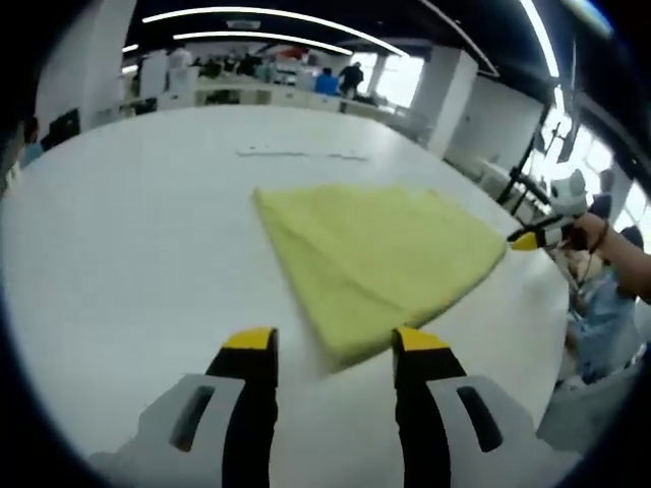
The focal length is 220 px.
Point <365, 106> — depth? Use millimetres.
~2262 mm

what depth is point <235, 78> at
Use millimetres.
~3449 mm

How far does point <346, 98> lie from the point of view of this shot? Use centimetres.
~217.6 cm

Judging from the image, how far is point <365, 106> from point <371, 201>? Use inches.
~100.0 in

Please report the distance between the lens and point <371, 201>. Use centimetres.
~29.8 cm

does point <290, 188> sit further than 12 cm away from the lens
yes

